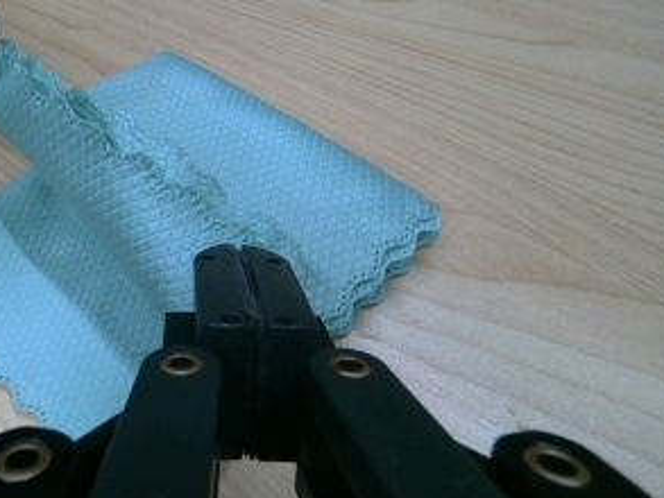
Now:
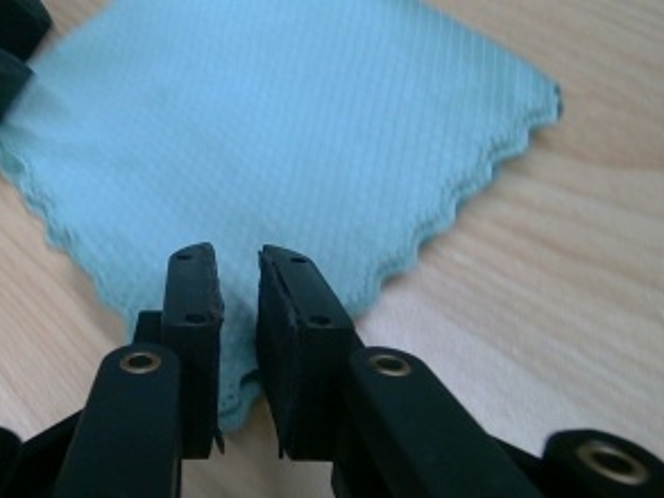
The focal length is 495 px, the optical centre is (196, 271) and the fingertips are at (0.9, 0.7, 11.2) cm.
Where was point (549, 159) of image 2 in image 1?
[430, 275]
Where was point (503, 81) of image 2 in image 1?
[395, 194]
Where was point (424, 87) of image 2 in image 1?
[328, 198]
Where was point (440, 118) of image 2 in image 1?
[342, 225]
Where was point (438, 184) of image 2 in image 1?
[340, 283]
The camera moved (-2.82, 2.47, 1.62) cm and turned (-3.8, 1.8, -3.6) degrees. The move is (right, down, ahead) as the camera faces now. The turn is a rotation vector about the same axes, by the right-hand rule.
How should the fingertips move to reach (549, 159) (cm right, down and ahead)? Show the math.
Match in image 1: (430, 275)
Lens distortion: small
Corrected for the turn = (430, 275) rotated by (3.8, -1.8, 3.6) degrees = (412, 256)
Disparity in x = 412 - 549 = -137 px
Pixels from centre = 412 - 196 = 216 px
Depth = (focal length · move right - pixels from centre · move ahead) / disparity = (495 · (-2.82) - 216 · 1.62) / (-137) = (-1395.9 - 349.92) / (-137) = -1745.82 / (-137) = 12.7 cm
Right of the camera = (x - centre x) · depth / focal length = (549 - 196) · 12.7 / 495 = 9.1 cm
Down from the camera = (y - centre y) · depth / focal length = (159 - 271) · 12.7 / 495 = -2.9 cm
Offset = (right, down, depth) - fingertips = (9.1, -2.9, 12.7) - (0.9, 0.7, 11.2) = (8.2, -3.6, 1.5) cm
Between the fingers? no
